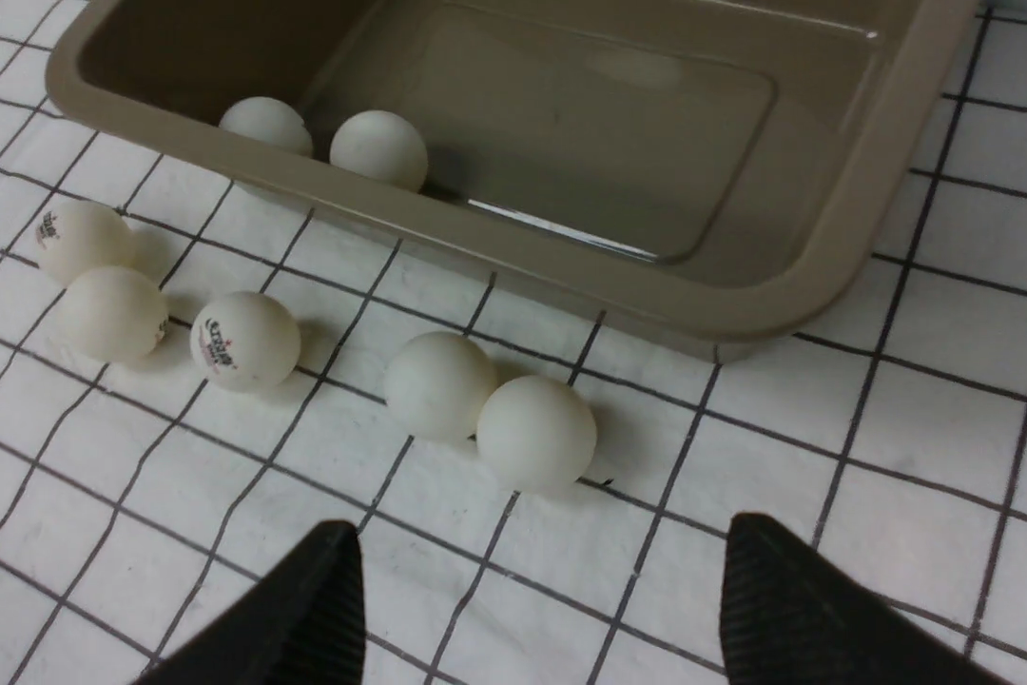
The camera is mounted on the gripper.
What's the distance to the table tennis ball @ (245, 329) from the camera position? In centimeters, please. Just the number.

31.8

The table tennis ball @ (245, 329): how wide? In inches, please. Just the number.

1.5

